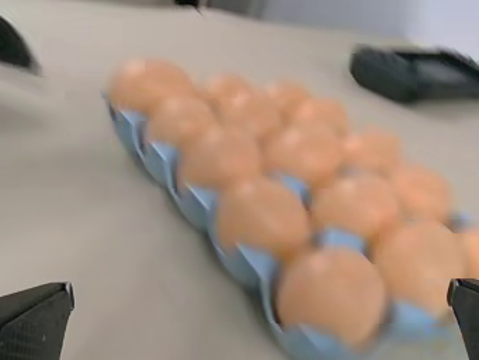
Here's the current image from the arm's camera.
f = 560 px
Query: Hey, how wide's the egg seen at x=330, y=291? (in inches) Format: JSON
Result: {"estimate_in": 1.6}
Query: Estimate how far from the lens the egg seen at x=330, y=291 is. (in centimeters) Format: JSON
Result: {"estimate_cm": 20.2}
